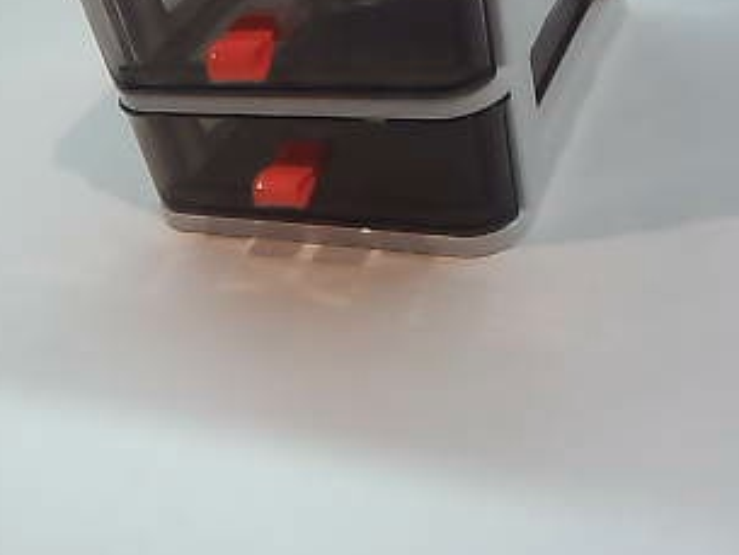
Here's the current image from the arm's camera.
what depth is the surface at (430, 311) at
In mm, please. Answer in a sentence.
The surface at (430, 311) has a depth from the camera of 329mm.

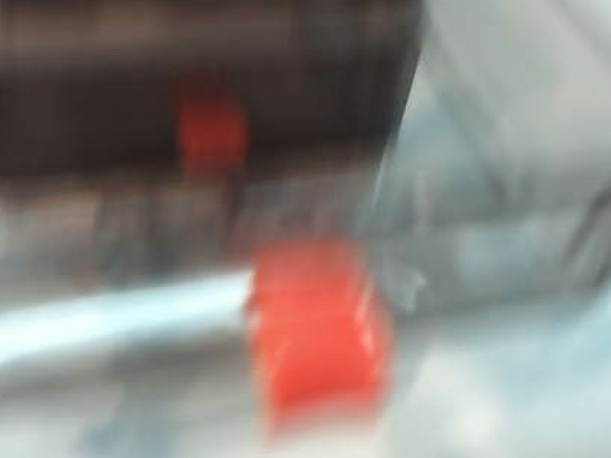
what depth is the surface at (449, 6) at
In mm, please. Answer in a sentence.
The surface at (449, 6) has a depth from the camera of 294mm.

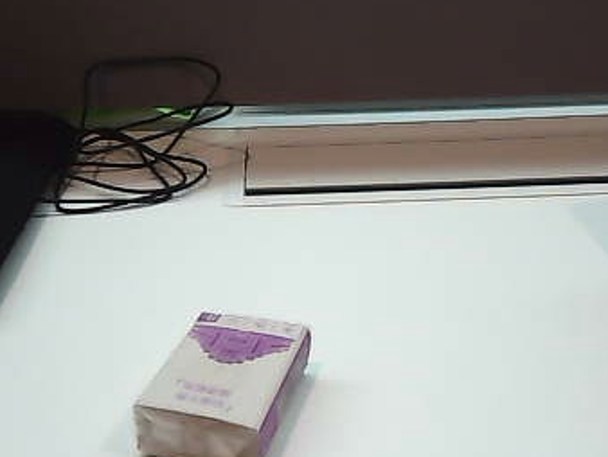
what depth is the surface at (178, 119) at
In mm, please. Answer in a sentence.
The surface at (178, 119) has a depth from the camera of 691mm.

